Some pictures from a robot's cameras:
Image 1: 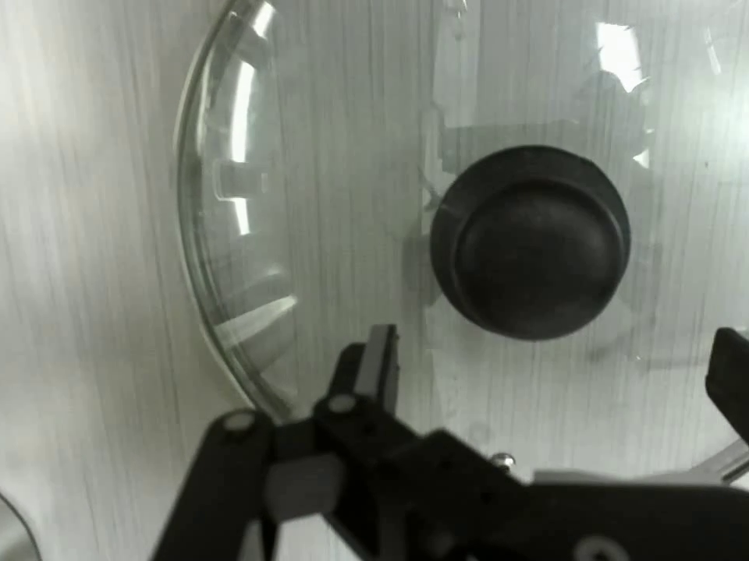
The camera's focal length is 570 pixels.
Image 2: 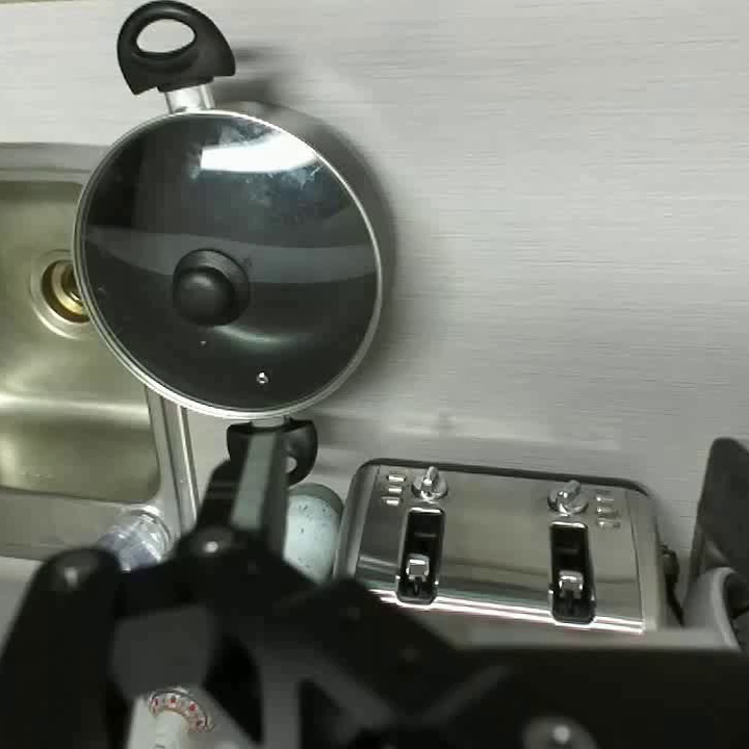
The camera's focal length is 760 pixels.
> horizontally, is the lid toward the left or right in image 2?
left
